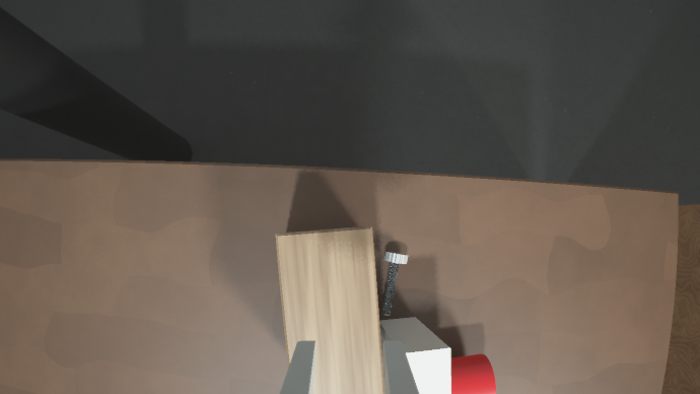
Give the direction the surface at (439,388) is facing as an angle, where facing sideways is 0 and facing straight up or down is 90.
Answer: About 90°
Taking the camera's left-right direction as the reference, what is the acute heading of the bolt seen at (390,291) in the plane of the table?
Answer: About 80°
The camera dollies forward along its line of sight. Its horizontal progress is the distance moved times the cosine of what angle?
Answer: About 84°
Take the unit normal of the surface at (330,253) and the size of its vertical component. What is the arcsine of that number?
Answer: About 90°
